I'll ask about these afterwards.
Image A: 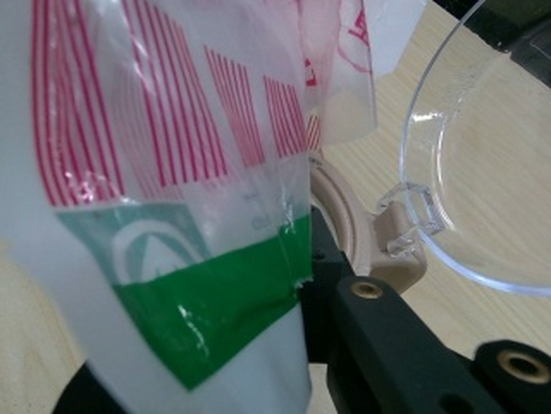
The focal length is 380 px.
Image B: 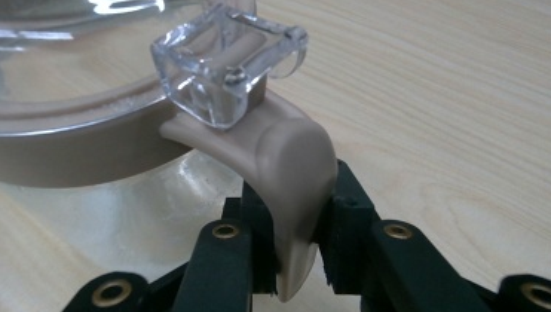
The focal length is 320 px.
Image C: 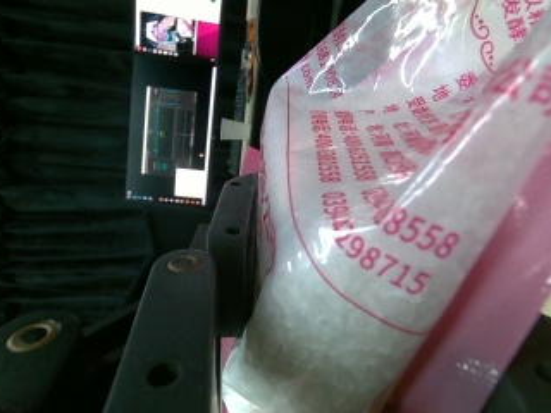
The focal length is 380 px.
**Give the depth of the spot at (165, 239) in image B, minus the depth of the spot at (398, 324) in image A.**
74 mm

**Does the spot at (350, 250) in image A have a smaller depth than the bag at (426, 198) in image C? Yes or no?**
no

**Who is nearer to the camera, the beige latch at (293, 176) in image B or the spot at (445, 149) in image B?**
the beige latch at (293, 176) in image B

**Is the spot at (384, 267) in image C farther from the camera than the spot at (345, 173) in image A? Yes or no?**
no

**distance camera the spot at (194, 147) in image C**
about 1910 mm

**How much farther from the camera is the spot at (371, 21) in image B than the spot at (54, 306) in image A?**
78 mm

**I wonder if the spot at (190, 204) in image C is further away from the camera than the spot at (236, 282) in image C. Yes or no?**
yes

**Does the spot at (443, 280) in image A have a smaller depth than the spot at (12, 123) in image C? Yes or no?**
yes

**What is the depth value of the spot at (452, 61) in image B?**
about 222 mm

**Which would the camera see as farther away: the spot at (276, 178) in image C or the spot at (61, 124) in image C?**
the spot at (61, 124) in image C

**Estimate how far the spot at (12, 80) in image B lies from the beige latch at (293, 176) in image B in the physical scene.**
about 199 mm

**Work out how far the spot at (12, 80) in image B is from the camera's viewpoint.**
about 185 mm

